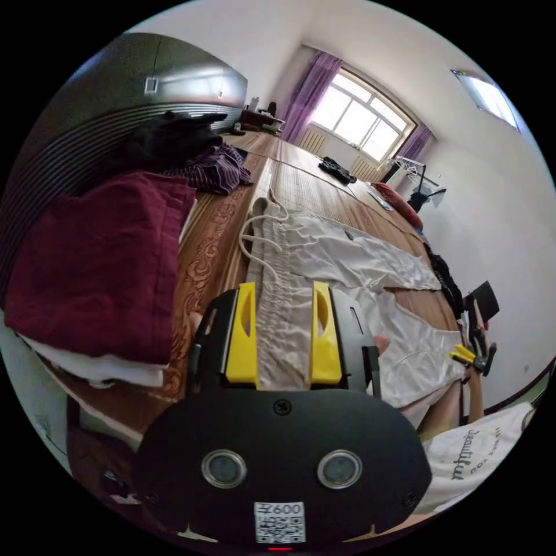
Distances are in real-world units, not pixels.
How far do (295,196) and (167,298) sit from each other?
1.936 ft

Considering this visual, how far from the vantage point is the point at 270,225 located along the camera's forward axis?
381 millimetres

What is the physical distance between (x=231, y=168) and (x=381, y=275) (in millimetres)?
603

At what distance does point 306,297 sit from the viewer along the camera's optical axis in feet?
1.048

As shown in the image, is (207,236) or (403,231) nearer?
(207,236)

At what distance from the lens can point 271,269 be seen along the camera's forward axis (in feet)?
1.038

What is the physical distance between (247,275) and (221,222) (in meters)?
0.167

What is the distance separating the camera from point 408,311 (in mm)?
495

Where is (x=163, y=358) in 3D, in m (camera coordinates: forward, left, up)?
(0.140, 0.129, -0.081)

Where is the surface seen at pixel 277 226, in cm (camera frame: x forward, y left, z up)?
(38.6, 1.2, 13.9)

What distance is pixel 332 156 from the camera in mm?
3111

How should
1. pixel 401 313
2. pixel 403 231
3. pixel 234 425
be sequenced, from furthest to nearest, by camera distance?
pixel 403 231, pixel 401 313, pixel 234 425

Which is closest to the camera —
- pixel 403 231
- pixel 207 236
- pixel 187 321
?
pixel 187 321

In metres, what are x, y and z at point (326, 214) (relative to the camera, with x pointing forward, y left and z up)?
(0.610, -0.182, 0.277)

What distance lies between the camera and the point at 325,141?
9.381ft

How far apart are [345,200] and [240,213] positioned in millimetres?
687

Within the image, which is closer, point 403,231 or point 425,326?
point 425,326

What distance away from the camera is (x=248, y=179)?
501 millimetres

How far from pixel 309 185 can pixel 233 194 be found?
0.460 m

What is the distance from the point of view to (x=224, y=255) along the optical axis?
0.312m

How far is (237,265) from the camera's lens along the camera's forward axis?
308 millimetres

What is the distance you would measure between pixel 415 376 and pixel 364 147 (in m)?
4.648

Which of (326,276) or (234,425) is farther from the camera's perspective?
(326,276)
